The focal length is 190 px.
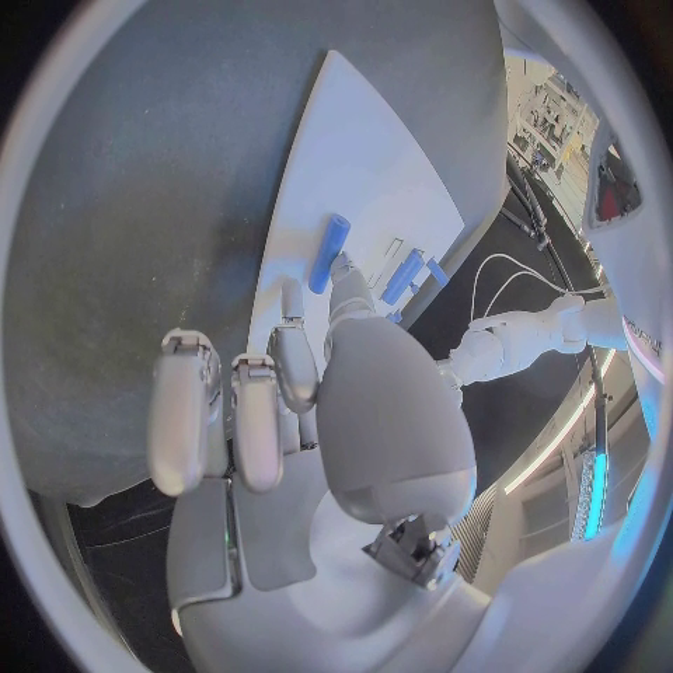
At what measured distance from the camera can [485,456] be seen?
0.792 m

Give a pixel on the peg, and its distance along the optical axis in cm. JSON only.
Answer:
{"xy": [331, 253], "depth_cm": 12.7}

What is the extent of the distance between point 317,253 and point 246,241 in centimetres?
5.4

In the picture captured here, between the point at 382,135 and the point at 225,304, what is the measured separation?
0.451 ft

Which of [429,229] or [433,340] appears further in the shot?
[433,340]

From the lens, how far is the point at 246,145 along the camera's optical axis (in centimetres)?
6.2

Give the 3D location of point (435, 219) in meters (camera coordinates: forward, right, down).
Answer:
(0.215, 0.143, -0.126)

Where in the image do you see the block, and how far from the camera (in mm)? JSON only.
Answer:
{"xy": [403, 275], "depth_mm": 205}

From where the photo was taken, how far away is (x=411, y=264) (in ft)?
0.642

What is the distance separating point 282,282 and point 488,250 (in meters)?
0.810

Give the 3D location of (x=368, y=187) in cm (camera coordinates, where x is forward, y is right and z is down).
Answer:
(11.8, 2.7, -8.5)

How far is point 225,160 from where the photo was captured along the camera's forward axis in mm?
61

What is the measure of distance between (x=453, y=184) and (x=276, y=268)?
23.5 centimetres

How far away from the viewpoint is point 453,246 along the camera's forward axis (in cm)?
36.9

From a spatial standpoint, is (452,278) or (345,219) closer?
(345,219)

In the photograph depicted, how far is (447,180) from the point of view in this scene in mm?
169

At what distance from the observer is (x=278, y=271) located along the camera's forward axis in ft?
0.416

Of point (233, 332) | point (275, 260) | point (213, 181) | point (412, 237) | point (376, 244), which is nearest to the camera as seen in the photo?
point (213, 181)

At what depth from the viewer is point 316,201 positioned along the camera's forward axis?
0.104m
